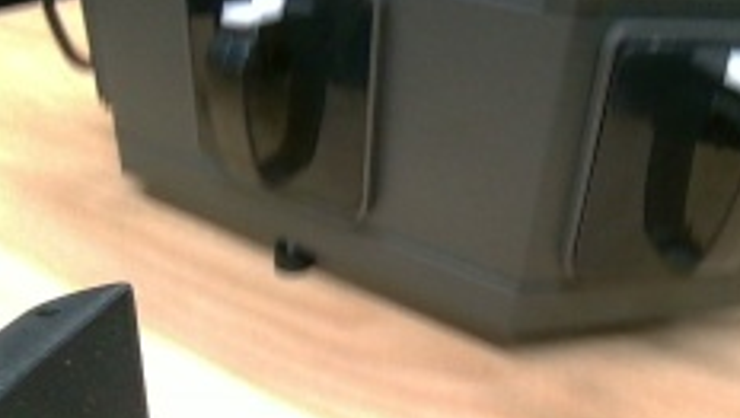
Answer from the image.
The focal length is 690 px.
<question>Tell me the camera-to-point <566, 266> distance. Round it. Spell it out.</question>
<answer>nineteen centimetres</answer>
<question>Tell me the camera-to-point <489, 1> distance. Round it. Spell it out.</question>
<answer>seventeen centimetres</answer>
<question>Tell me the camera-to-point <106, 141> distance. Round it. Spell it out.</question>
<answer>thirty-four centimetres</answer>
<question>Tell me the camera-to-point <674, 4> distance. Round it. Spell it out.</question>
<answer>seventeen centimetres</answer>
